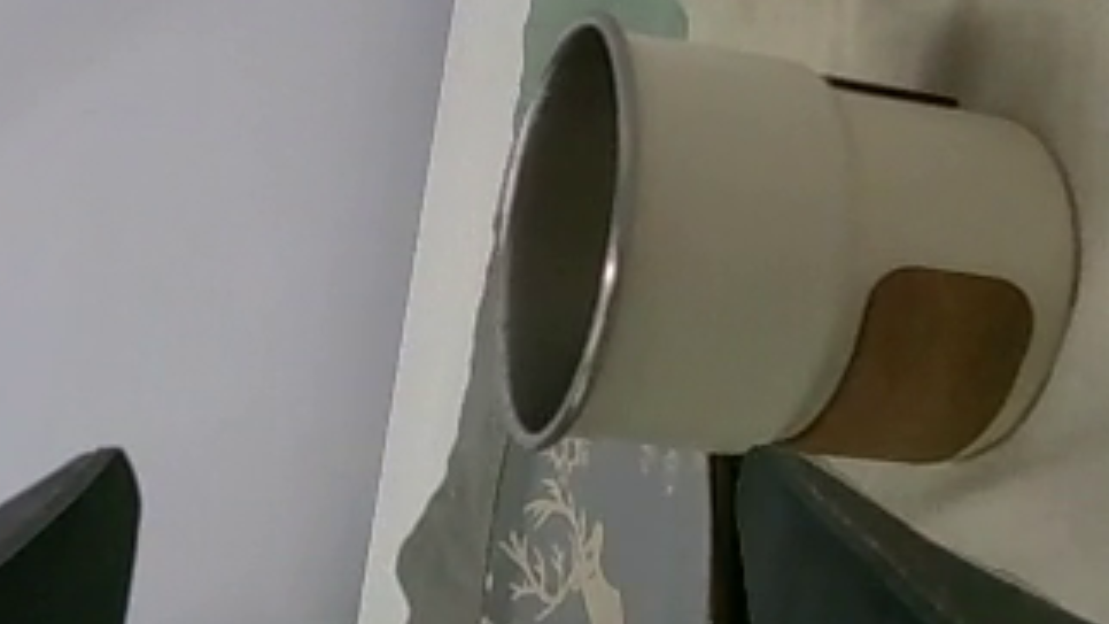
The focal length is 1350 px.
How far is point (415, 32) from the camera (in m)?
0.964
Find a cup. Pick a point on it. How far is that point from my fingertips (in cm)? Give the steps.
Where the fingertips would meet: pixel (431, 484), depth ≈ 14.9 cm
Cup: pixel (759, 253), depth ≈ 20.7 cm
Ahead = object depth - fingertip depth = 20.7 - 14.9 = 5.8 cm
Right of the fingertips ≈ 5.0 cm
Down from the fingertips ≈ -2.9 cm
Straight-line distance = sqrt(ahead^2 + right^2 + down^2) = sqrt(5.8^2 + 5.0^2 + (-2.9)^2) = 8.2 cm
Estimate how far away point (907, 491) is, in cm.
25.5
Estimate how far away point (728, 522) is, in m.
0.303
